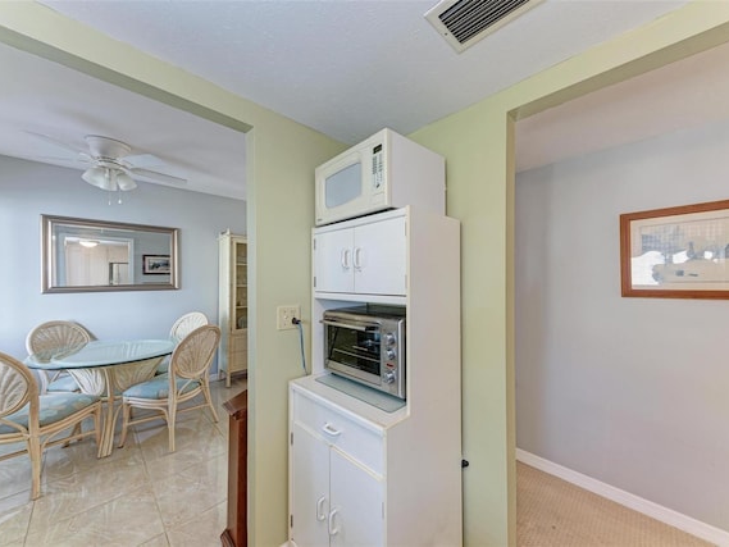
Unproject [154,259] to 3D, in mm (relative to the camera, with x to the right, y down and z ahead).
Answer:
(-2361, -159, 3556)

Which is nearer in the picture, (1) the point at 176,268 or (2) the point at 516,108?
(2) the point at 516,108

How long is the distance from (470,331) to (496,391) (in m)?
0.28

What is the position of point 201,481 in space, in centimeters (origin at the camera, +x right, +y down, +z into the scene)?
(-111, 143, 215)

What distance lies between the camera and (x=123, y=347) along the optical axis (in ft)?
9.11

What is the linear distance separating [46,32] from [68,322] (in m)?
2.98

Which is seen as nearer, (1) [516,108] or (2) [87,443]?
(1) [516,108]

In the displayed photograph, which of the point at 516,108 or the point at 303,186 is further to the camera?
the point at 303,186

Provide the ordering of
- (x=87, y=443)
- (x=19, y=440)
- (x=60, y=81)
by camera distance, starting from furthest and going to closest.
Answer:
1. (x=87, y=443)
2. (x=19, y=440)
3. (x=60, y=81)

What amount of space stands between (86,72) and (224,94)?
1.47 ft

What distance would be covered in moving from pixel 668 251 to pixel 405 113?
1.70 meters

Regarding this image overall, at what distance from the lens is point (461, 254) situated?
145cm

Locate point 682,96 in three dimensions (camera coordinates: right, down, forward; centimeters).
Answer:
(149, -83, 137)

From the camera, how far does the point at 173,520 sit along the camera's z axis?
1804mm

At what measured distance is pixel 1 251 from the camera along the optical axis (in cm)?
276

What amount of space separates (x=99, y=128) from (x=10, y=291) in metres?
1.86

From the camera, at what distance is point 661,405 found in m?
1.69

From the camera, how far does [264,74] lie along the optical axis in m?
1.25

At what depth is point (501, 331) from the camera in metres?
1.30

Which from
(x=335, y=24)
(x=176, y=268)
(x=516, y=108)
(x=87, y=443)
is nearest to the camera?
(x=335, y=24)

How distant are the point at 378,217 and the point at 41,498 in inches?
107

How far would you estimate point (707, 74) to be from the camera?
1.22m

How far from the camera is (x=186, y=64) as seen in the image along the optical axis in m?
1.21
